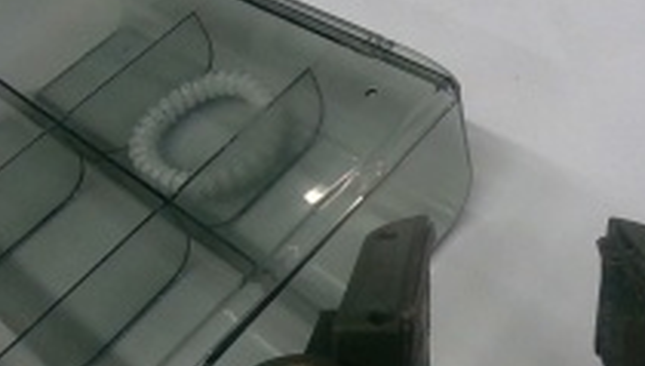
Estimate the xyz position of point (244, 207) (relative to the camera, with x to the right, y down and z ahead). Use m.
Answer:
(-0.023, 0.008, 0.218)

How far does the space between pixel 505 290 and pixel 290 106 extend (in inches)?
3.43

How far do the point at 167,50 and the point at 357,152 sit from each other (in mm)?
78

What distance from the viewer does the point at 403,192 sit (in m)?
0.164

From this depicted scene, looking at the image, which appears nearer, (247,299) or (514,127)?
(247,299)

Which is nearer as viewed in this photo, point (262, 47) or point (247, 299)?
point (247, 299)

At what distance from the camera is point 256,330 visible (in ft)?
0.625

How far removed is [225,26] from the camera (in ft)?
0.787

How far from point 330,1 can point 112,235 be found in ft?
0.404

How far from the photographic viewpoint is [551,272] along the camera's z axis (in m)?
0.176

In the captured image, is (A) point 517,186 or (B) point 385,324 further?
(A) point 517,186

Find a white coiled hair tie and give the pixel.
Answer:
[207,121]

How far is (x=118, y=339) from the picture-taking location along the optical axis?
0.203 meters

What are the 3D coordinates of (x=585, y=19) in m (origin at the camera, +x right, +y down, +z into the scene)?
(0.093, -0.059, 0.231)

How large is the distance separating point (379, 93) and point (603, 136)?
0.071 meters

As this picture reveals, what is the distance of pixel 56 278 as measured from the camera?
0.225 metres

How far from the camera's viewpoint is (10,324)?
0.717 feet

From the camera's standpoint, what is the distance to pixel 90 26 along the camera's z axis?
0.956 feet
